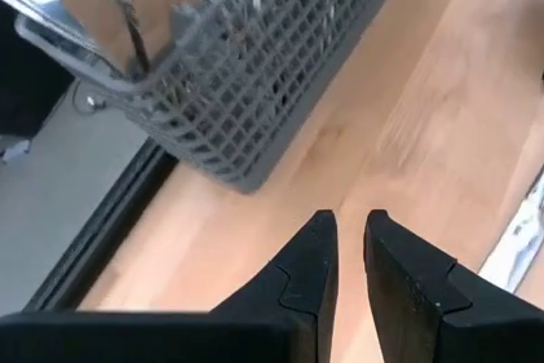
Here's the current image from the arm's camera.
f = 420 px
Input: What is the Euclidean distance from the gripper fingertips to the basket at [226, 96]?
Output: Approx. 18.1 centimeters
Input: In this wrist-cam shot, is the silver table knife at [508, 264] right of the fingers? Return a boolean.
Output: True
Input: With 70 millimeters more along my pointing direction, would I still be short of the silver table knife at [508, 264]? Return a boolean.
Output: True
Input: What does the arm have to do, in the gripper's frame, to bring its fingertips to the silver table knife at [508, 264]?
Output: Right 9.9 centimeters / down 8.0 centimeters / forward 10.5 centimeters
